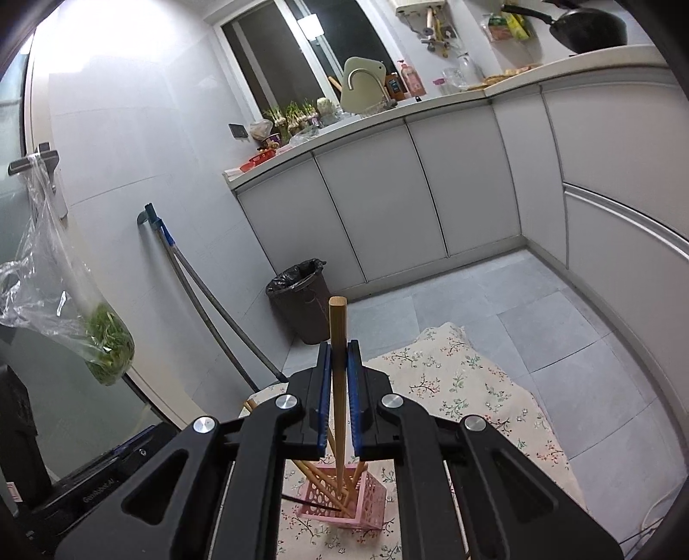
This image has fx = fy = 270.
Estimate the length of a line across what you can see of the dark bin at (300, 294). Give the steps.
Physical span ≈ 35.5 cm
Opposite edges: (294, 265), (304, 343)
Apparent span = sqrt((304 - 294)^2 + (343 - 265)^2) = 79 px
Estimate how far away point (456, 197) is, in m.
1.02
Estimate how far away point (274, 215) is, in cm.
115.3
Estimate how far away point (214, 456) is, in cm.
5.8
